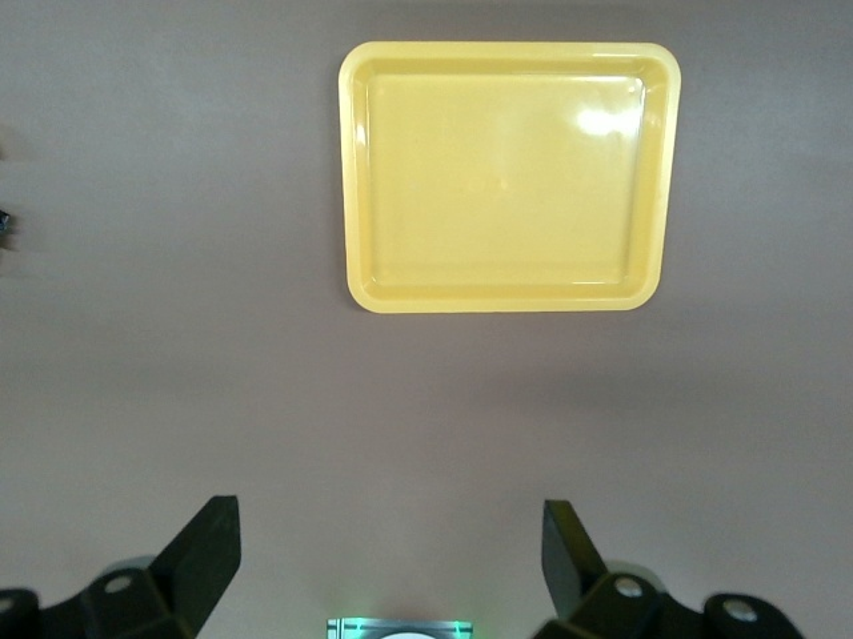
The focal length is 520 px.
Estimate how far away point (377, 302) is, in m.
0.551
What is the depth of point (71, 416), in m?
0.602
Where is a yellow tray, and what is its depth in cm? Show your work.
Pixel: (507, 51)
Endpoints: (343, 177), (671, 177)
Size in pixels = 671 - 343 = 328 px
Physical size ≈ 33.5 cm
Distance from the camera = focal length · physical size / size in pixels = 520 · 33.5 / 328 = 53.1 cm
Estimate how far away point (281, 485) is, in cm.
63.2
